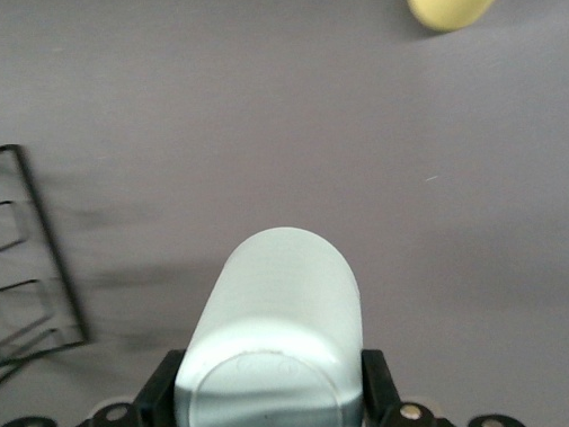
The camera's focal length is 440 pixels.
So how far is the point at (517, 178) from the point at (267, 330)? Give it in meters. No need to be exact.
0.39
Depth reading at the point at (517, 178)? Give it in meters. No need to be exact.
0.43
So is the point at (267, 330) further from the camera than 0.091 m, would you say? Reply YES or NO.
YES
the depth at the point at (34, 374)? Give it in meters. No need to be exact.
0.50
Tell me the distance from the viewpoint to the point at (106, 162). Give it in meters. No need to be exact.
0.45
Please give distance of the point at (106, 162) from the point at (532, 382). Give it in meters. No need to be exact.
0.51
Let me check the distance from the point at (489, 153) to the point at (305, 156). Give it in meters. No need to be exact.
0.18
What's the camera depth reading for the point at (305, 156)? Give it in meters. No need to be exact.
0.44
